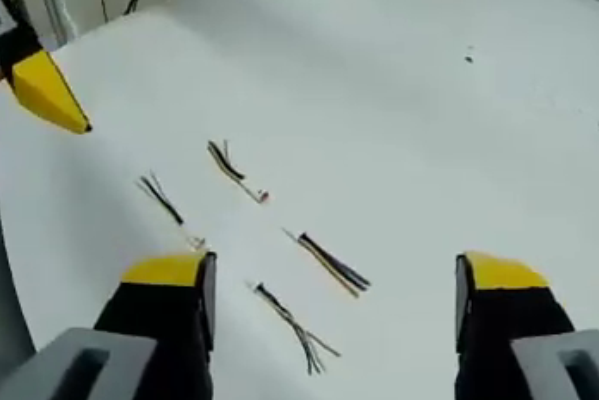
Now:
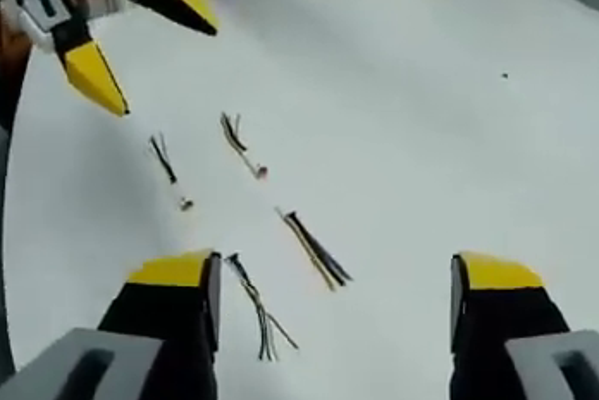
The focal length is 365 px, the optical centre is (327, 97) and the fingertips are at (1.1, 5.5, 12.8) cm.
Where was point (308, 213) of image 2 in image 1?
[318, 231]
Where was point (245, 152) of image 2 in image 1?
[243, 180]
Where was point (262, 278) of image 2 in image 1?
[290, 299]
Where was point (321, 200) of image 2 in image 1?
[323, 213]
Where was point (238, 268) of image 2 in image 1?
[265, 295]
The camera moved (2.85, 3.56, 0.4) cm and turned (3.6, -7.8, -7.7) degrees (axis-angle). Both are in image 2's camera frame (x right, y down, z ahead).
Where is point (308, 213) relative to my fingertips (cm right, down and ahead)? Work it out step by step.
Match in image 1: (318, 231)
Lens distortion: small
Without the rotation = (318, 231) rotated by (-3.6, 7.8, 7.7) degrees = (348, 259)
Disparity in y = 259 - 213 = 46 px
Pixels from centre = 259 - 97 = 162 px
Depth = (focal length × move down - pixels from centre × move ahead) / disparity = (365 × 3.56 - 162 × 0.4) / 46 = (1299.4 - 64.8) / 46 = 1234.6 / 46 = 26.8 cm
Right of the camera ≈ -1.5 cm
Down from the camera ≈ 8.8 cm
Offset = (right, down, depth) - fingertips = (-1.5, 8.8, 26.8) - (1.1, 5.5, 12.8) = (-2.6, 3.3, 14.0) cm
Between the fingers? no
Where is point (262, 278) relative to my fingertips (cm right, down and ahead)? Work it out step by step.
Match in image 1: (290, 299)
Lens distortion: large, but it mostly cancels out here
Without the rotation = (290, 299) rotated by (-3.6, 7.8, 7.7) degrees = (310, 324)
Disparity in x = 310 - 262 = 48 px
Pixels from centre = 310 - 327 = -17 px
Depth = (focal length × move right - pixels from centre × move ahead) / disparity = (365 × 2.85 - (-17) × 0.4) / 48 = (1040.25 - (-6.8)) / 48 = 1047.05 / 48 = 21.8 cm
Right of the camera ≈ -4.3 cm
Down from the camera ≈ 11.9 cm
Offset = (right, down, depth) - fingertips = (-4.3, 11.9, 21.8) - (1.1, 5.5, 12.8) = (-5.4, 6.4, 9.0) cm
Between the fingers? no
